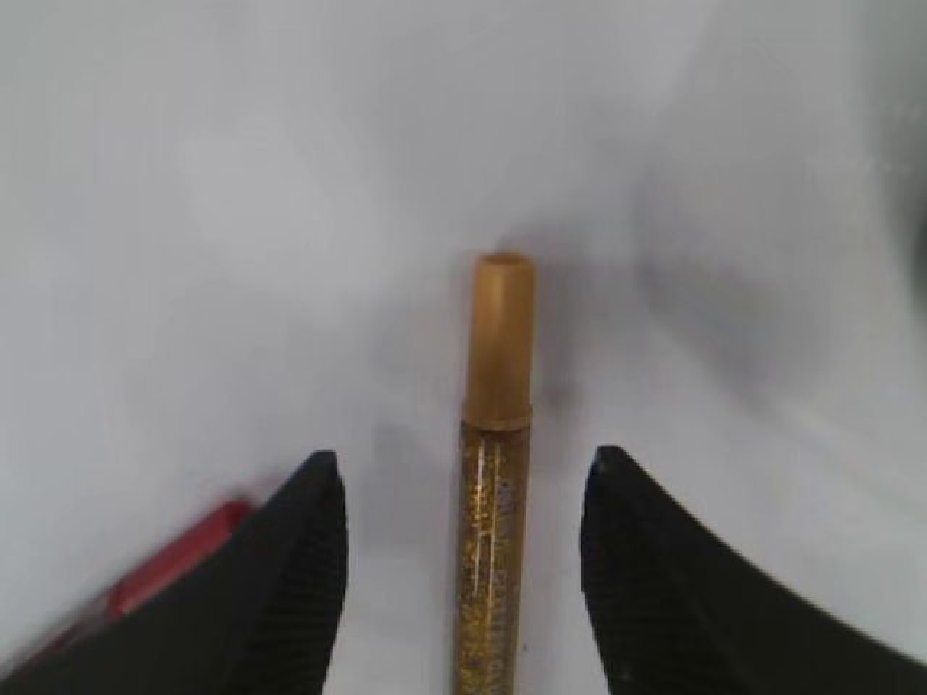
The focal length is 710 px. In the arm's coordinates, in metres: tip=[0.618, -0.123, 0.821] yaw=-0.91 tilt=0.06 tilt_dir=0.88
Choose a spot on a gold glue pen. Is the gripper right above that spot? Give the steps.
Gold glue pen: pixel (493, 493)
Spot straight below the gripper: (459, 422)
Gap right in the image ≈ 0.007 m
Gap up in the image ≈ -0.013 m
Image right, in the arm's axes = (cos(yaw), sin(yaw)) = (cos(-0.91), sin(-0.91)) = (0.614, -0.790)
Image up, in the arm's axes = (-sin(yaw), cos(yaw)) = (0.790, 0.614)
Move = gap right · image right + gap up · image up = 0.007 · (0.614, -0.790) + (-0.013) · (0.790, 0.614) = (-0.006, -0.014) m
New position = tip + move = (0.618, -0.123) + (-0.006, -0.014) = (0.612, -0.137) m
Length of the move = √((-0.006)² + (-0.014)²) = 0.015 m
Lined up (within 0.02 m)? 0.015 < 0.02, so yes
